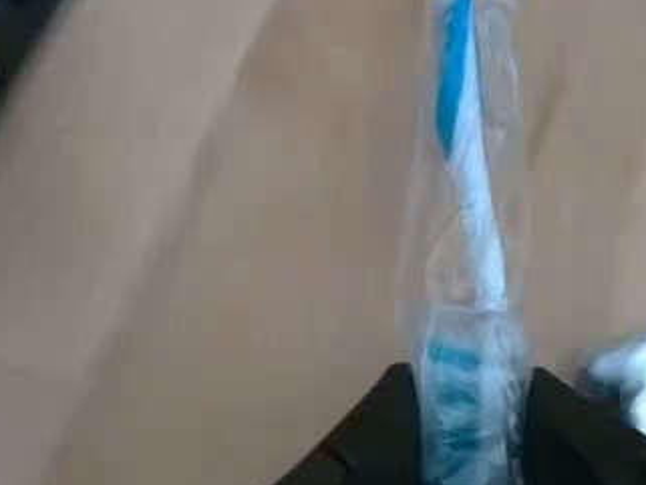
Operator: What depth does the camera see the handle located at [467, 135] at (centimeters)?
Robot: 12.0 centimeters
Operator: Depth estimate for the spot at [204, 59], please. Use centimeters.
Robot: 15.8 centimeters
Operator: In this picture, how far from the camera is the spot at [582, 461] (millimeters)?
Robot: 67 millimeters
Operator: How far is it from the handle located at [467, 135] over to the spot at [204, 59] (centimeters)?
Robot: 7.0 centimeters
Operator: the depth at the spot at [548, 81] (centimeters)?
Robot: 15.3 centimeters
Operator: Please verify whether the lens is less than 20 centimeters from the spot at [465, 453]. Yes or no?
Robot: yes
